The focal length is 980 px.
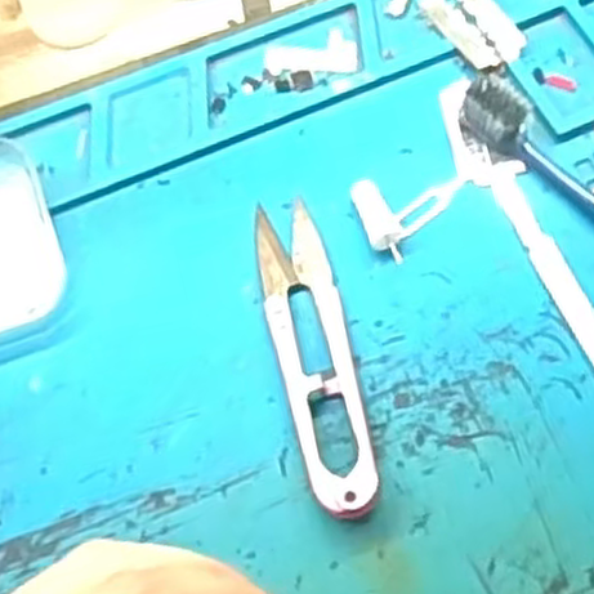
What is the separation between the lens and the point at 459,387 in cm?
29.9

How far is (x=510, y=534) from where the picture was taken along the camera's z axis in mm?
281

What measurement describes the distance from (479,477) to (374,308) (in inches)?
2.35

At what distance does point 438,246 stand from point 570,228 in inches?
1.70

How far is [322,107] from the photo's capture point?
13.36 inches

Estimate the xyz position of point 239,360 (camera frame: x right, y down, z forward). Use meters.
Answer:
(-0.018, 0.019, 0.303)

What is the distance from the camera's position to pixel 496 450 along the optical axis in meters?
0.29

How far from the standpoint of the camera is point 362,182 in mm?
321

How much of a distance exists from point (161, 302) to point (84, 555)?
95 mm

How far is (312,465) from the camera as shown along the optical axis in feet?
0.93

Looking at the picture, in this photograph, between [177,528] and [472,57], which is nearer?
[177,528]

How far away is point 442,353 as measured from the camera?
303 millimetres

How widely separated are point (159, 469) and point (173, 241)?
2.91 inches

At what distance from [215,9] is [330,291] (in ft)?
0.42

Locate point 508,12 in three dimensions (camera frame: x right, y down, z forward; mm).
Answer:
(77, -104, 351)

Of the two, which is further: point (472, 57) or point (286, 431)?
point (472, 57)

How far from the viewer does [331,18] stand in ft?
1.16

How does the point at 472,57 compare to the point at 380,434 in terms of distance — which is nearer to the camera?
the point at 380,434

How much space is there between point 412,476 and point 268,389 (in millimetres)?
49

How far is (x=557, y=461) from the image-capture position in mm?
289

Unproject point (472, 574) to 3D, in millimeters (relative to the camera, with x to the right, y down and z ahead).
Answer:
(48, 75, 278)
